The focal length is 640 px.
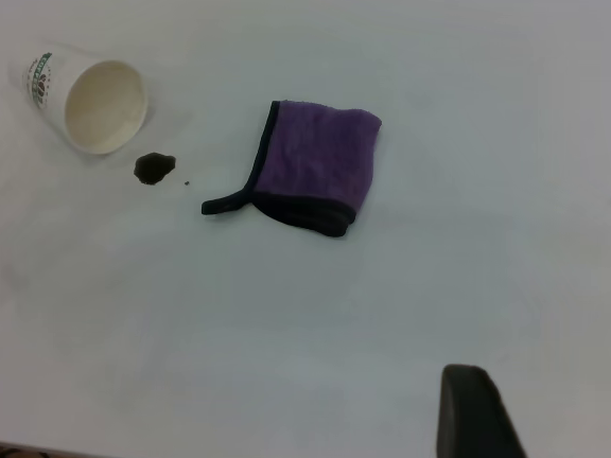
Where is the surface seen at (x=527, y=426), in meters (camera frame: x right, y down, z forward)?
(0.159, 0.142, 0.467)

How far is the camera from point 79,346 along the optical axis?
0.523 metres

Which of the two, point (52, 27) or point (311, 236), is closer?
point (311, 236)

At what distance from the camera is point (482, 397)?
0.109m

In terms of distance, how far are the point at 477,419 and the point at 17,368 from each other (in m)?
0.495

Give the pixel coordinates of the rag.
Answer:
[315, 166]

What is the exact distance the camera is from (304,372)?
0.499 meters

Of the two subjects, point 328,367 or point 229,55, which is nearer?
point 328,367

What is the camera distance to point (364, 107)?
2.082 ft

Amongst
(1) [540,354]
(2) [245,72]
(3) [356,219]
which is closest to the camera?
(1) [540,354]

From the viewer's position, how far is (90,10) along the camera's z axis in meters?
0.735

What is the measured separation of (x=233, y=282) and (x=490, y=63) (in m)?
0.343

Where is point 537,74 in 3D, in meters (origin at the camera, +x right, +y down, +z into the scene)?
(0.227, -0.152, 0.641)

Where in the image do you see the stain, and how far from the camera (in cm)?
(153, 169), 61.1 cm

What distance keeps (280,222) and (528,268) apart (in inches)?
8.37

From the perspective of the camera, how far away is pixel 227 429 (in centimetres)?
48.1

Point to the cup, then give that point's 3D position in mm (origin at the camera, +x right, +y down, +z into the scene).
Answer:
(86,102), at (-203, -118, 602)

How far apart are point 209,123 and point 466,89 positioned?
25.4cm

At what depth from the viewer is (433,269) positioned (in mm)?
537

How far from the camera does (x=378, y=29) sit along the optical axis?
0.689 metres
